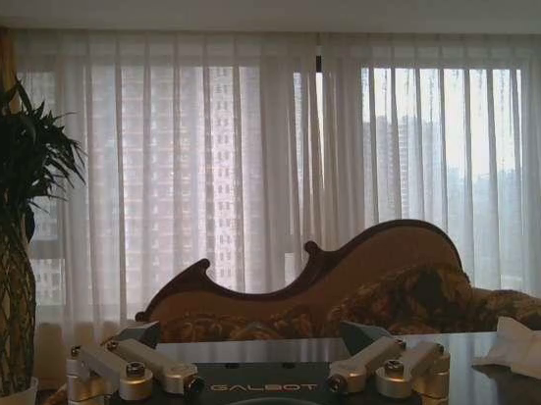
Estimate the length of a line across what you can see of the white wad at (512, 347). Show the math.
Physical span ≈ 6.7 cm
Edge pixels: (508, 368), (518, 322)
Span in pixels = √((518 − 508)² + (368 − 322)²) = 47 px
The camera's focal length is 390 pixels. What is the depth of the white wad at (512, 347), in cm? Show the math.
Depth = focal length × physical span / span in pixels = 390 × 6.7 / 47 = 55.6 cm
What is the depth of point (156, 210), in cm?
250.6
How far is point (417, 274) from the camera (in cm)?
173.7
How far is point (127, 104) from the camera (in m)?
2.49
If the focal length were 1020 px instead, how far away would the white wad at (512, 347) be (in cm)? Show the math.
Depth = focal length × physical span / span in pixels = 1020 × 6.7 / 47 = 145.4 cm
